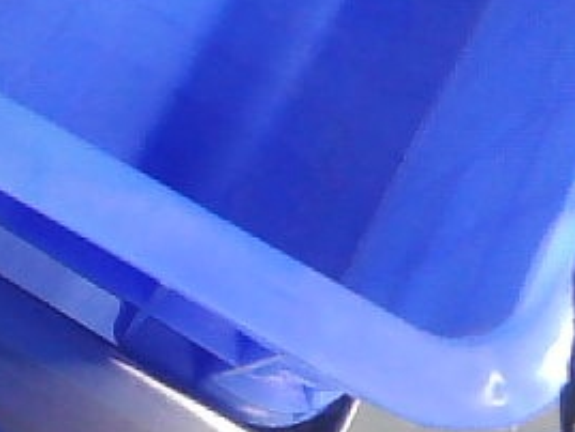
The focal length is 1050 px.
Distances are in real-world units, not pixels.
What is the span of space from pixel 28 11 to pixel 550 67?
18.2cm

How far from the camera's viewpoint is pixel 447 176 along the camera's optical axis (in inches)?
11.67

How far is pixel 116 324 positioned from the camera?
0.32 meters

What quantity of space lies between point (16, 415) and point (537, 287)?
16.9 centimetres

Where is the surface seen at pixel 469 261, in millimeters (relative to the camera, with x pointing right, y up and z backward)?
(39, -9, -234)

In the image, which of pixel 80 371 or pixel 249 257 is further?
pixel 80 371

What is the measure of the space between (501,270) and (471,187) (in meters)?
0.06

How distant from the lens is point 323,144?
1.192ft

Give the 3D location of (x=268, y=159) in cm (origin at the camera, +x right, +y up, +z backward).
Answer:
(-0.6, 1.9, -35.8)

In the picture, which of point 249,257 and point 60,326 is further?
point 60,326

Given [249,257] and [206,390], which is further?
[206,390]

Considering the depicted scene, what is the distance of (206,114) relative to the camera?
358 millimetres

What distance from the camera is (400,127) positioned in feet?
1.21

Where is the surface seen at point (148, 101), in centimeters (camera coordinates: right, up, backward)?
(-4.7, 3.9, -35.5)

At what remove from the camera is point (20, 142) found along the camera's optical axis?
0.18 metres

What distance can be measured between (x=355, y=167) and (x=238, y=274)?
0.18 metres

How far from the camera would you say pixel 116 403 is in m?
0.31

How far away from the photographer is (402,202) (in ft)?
1.09

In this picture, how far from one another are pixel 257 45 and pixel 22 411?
0.482ft

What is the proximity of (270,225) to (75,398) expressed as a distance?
0.283ft

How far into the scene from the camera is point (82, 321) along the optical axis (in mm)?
317
